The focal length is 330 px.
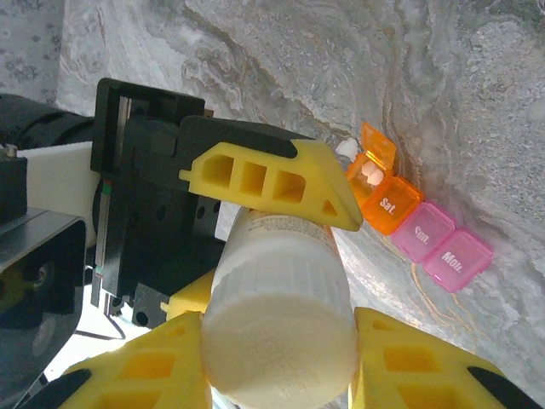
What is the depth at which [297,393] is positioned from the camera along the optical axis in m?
0.079

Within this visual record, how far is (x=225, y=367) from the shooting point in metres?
0.076

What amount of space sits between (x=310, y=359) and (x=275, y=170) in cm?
5.8

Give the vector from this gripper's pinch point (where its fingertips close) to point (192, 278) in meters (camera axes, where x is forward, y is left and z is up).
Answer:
(0.046, 0.035, 0.005)

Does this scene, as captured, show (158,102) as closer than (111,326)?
Yes

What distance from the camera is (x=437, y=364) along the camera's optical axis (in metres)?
0.063

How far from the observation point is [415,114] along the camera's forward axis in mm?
244

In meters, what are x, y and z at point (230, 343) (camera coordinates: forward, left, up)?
(0.078, 0.010, -0.033)

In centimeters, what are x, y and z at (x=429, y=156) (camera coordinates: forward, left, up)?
(24.3, -11.4, 3.6)

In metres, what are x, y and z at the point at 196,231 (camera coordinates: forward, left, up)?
(0.164, 0.038, -0.013)

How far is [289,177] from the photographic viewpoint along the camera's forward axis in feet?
0.380

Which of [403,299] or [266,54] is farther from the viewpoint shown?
[266,54]

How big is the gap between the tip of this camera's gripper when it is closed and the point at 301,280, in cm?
2.3

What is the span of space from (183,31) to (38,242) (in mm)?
358

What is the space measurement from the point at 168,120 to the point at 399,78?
189mm

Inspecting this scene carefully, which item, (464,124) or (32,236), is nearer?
(32,236)

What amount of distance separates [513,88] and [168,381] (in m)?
0.249

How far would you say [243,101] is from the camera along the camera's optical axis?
33.7 cm

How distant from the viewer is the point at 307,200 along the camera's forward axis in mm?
113

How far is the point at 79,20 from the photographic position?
49.3 centimetres

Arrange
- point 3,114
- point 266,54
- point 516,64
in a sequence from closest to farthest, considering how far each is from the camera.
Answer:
point 3,114
point 516,64
point 266,54

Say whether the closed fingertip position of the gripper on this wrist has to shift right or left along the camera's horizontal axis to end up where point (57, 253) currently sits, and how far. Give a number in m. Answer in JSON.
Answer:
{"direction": "left", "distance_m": 0.059}

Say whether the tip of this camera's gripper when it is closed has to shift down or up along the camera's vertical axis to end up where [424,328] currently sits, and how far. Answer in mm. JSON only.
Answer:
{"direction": "down", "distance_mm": 63}

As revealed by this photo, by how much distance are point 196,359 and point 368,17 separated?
0.270 meters

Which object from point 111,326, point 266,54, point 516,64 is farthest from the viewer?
point 111,326

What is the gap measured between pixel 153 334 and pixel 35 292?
0.034 m

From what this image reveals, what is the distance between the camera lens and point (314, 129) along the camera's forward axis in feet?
0.966
